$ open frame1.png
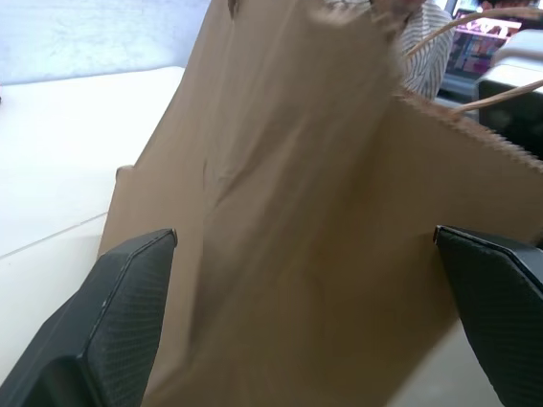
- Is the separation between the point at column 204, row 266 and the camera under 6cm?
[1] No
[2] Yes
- 1
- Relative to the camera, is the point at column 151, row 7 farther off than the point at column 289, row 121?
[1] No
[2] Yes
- 2
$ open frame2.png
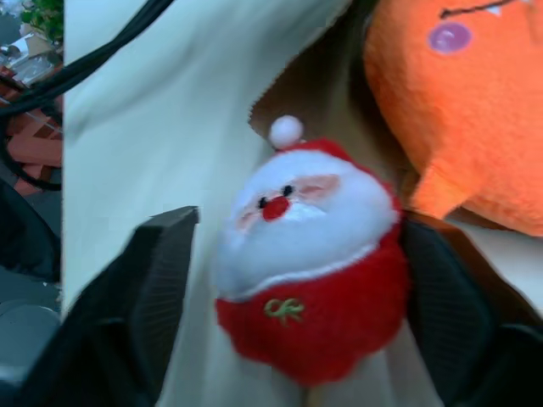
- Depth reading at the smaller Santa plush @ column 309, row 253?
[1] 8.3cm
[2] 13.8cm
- 1
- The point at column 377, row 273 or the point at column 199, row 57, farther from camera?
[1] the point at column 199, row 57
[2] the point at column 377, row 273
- 1
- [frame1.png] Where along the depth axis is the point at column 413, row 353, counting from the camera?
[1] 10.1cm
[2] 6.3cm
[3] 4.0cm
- 1
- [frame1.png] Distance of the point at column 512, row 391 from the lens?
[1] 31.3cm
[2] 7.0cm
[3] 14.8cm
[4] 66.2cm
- 2
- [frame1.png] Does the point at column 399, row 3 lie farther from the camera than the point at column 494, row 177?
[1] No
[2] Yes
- 2
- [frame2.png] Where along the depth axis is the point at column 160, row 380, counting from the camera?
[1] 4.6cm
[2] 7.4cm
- 2
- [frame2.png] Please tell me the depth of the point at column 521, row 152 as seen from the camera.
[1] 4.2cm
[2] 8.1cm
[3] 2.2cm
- 2
